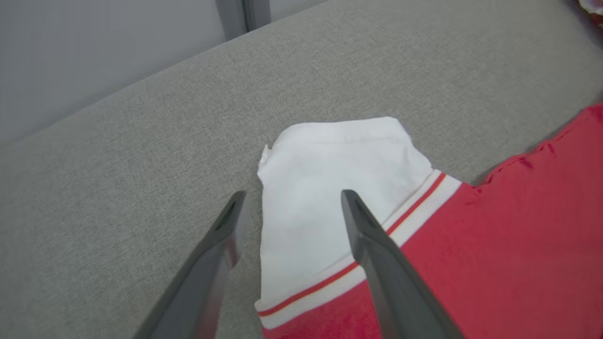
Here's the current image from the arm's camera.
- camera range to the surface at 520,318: 0.142 m
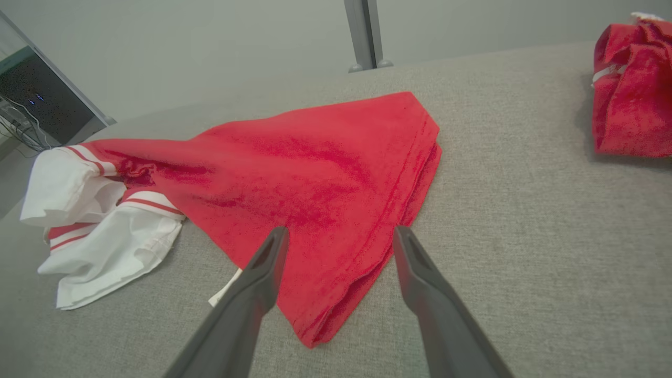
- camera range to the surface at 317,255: 0.172 m
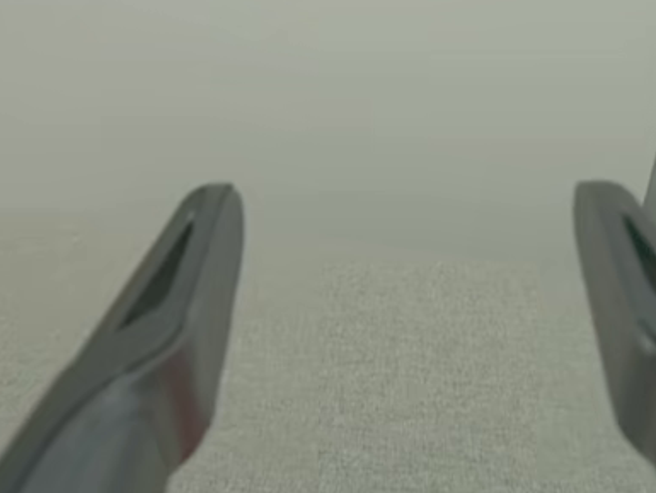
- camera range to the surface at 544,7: 0.712 m
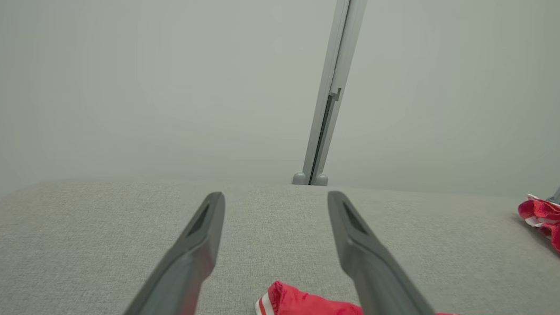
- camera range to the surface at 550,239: 0.398 m
